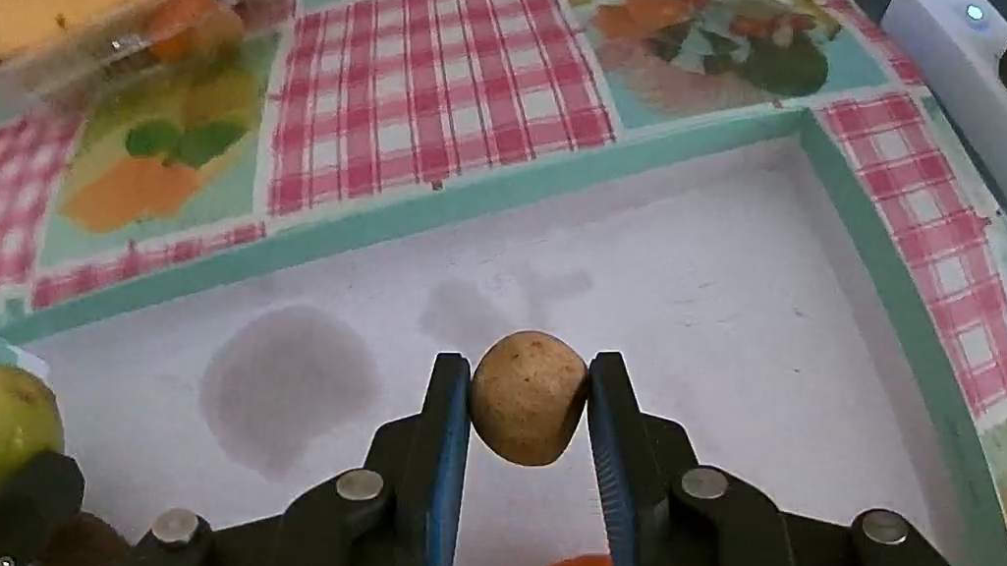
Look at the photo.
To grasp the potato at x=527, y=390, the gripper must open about 2.0 centimetres.
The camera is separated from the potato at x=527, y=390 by 10.3 centimetres.
